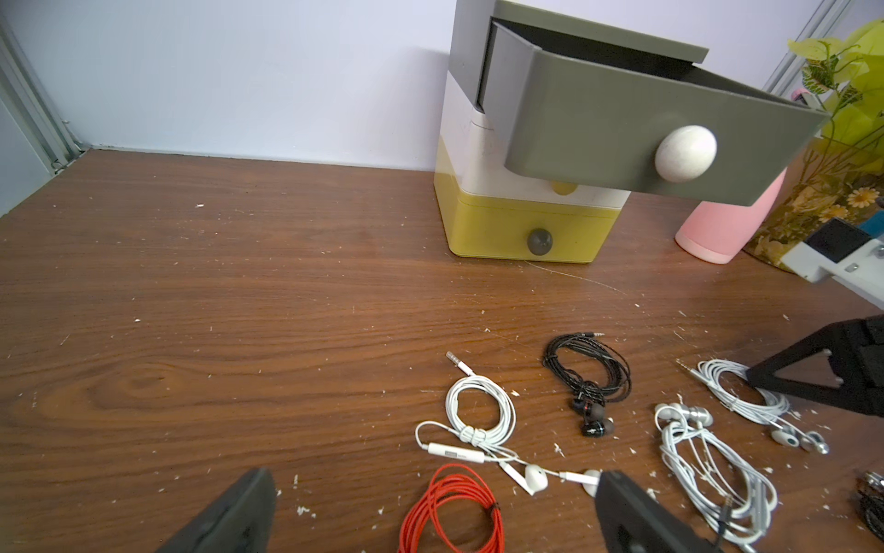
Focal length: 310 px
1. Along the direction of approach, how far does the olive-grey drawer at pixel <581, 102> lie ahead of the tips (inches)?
5.5
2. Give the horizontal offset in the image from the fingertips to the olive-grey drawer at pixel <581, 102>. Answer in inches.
right: 3.1
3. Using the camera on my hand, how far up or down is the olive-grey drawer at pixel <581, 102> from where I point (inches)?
up: 4.0
